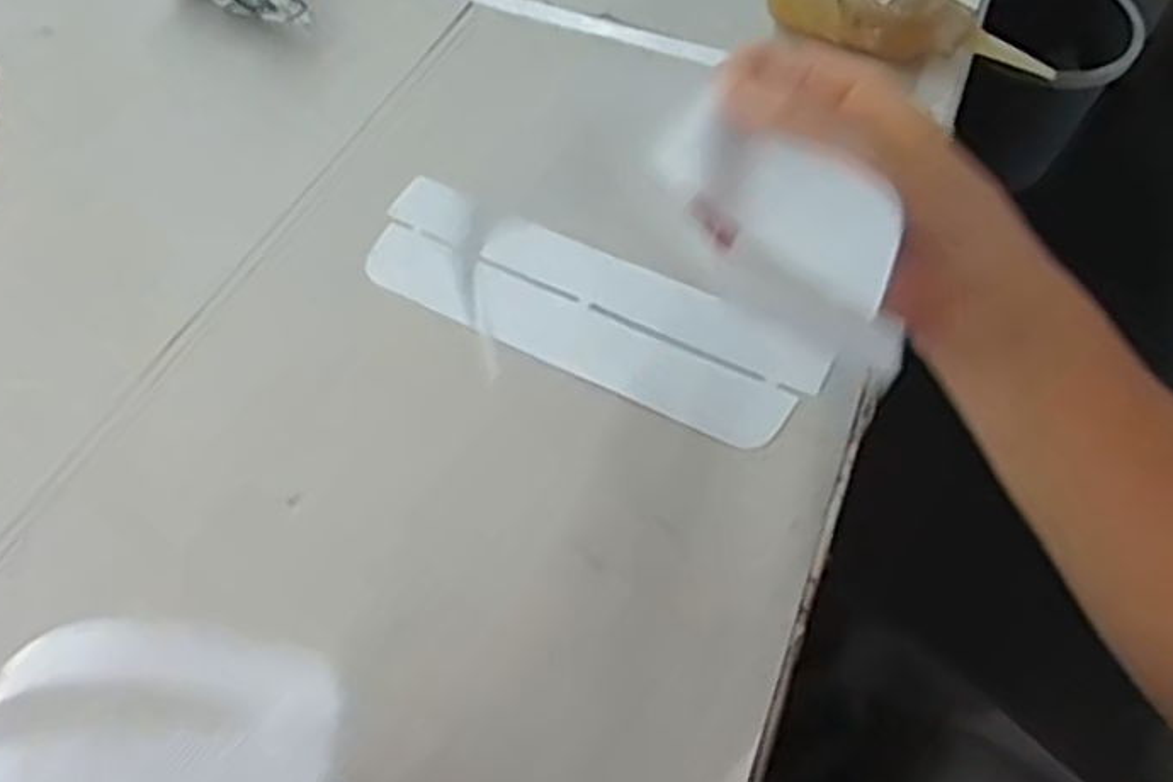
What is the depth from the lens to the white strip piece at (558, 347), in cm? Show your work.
Edges: (369, 253), (782, 428)
Real size parallel to the image plane ≈ 20.9 cm
Size in pixels = sqrt((782 - 369)^2 + (428 - 253)^2) = 449 px
Focal length ≈ 1010 px
Depth = focal length * real size / size in pixels = 1010 * 20.9 / 449 = 47.0 cm
